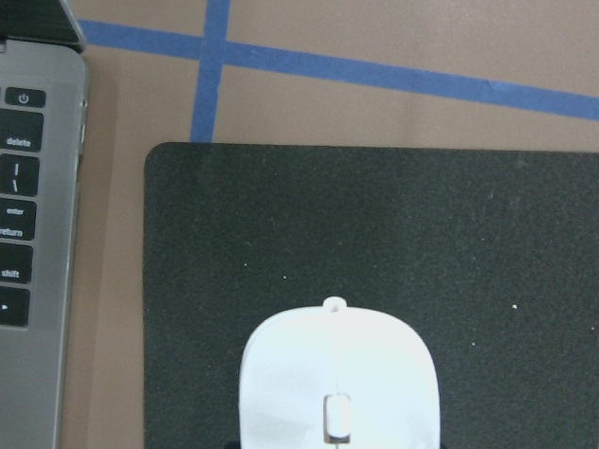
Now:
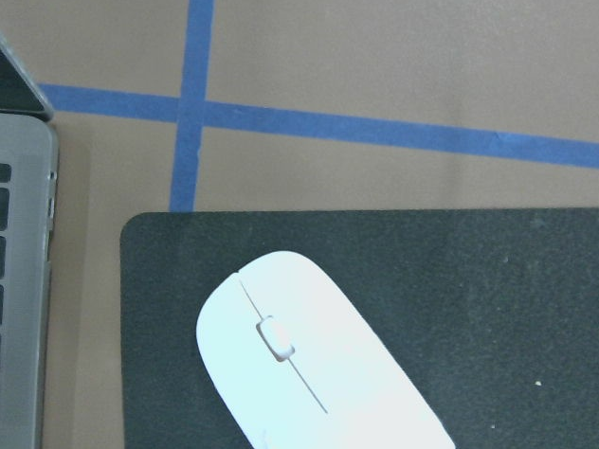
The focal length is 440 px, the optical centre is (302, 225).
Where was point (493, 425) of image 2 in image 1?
[473, 342]
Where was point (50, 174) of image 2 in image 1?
[82, 102]
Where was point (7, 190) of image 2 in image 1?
[41, 115]
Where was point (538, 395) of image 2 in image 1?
[514, 317]
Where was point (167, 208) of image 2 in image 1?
[188, 139]
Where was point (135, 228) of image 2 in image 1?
[158, 156]
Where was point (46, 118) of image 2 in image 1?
[80, 50]
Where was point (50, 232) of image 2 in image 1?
[80, 156]
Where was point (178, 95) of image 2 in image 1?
[201, 34]
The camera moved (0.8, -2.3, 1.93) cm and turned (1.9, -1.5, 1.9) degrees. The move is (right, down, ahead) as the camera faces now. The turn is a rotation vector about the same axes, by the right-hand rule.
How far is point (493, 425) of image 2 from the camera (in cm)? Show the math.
In image 1: (473, 342)
Lens distortion: small
With the camera's turn undone = (473, 342) rotated by (-1.9, 1.5, -1.9) degrees = (492, 353)
Disparity in y = 353 − 425 = -72 px
Pixels from centre = 353 − 225 = 128 px
Depth = (focal length × move down − pixels from centre × move ahead) / disparity = (440 × (-2.3) − 128 × 1.93) / (-72) = (-1012 − 247.04) / (-72) = -1259.04 / (-72) = 17.5 cm
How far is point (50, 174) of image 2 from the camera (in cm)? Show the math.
In image 1: (82, 102)
Lens distortion: small
With the camera's turn undone = (82, 102) rotated by (-1.9, 1.5, -1.9) degrees = (94, 126)
Disparity in y = 126 − 174 = -48 px
Pixels from centre = 126 − 225 = -99 px
Depth = (focal length × move down − pixels from centre × move ahead) / disparity = (440 × (-2.3) − (-99) × 1.93) / (-48) = (-1012 − (-191.07)) / (-48) = -820.93 / (-48) = 17.1 cm
